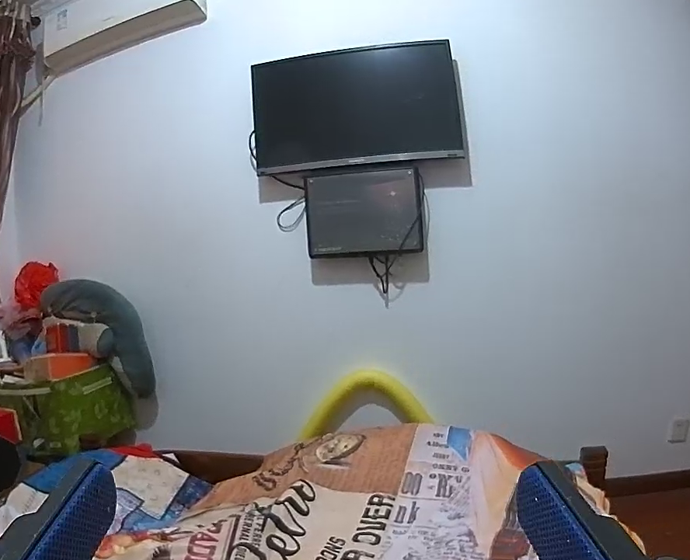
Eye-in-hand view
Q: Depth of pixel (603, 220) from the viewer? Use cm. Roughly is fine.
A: 154 cm.
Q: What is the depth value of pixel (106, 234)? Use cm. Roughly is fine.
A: 189 cm.
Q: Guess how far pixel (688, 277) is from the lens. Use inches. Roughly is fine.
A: 58 in.
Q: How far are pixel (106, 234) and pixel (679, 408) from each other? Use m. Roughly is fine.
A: 2.47 m.
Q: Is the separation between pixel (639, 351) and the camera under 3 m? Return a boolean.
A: True
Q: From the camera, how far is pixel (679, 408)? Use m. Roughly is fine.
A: 1.50 m.
